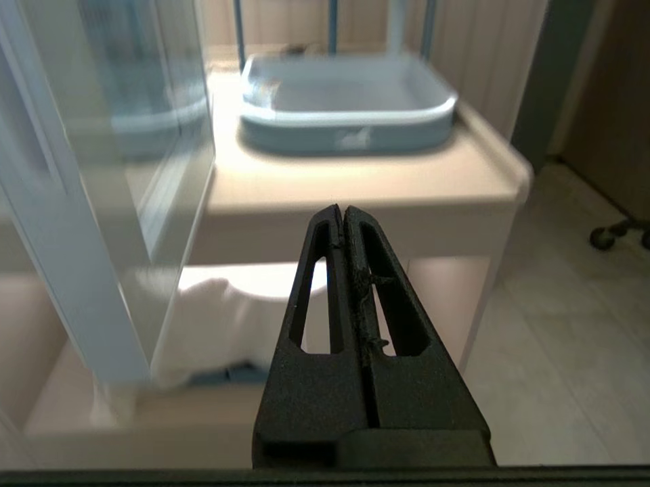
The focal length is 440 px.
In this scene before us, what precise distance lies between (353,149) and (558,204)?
72.23 inches

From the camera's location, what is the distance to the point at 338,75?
889 mm

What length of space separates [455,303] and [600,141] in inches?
78.11

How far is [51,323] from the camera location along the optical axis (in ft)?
2.952

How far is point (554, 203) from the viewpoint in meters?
2.131

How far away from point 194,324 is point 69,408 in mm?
326

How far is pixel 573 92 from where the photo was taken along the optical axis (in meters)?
2.312

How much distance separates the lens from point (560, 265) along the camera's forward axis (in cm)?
181.3

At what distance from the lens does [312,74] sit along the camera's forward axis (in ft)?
2.907

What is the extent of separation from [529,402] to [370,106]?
105.3 cm

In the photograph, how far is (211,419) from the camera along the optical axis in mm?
832

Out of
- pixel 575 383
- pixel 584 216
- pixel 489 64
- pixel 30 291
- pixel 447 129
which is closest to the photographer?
pixel 447 129

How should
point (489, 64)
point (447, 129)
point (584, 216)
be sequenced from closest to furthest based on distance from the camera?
point (447, 129) → point (489, 64) → point (584, 216)

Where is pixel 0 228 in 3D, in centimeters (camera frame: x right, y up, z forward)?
(-39.3, 1.9, 51.1)

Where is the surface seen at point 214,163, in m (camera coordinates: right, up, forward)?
(-0.151, 0.110, 0.598)

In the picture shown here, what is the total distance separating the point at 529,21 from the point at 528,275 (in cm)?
100.4

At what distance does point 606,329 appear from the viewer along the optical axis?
1.575m

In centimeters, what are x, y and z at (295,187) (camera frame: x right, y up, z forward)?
(-3.8, 7.1, 56.2)

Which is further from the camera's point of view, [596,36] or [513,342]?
[596,36]

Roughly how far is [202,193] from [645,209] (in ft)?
7.213

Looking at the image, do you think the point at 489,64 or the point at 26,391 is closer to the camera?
the point at 26,391

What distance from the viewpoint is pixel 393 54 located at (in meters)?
0.887
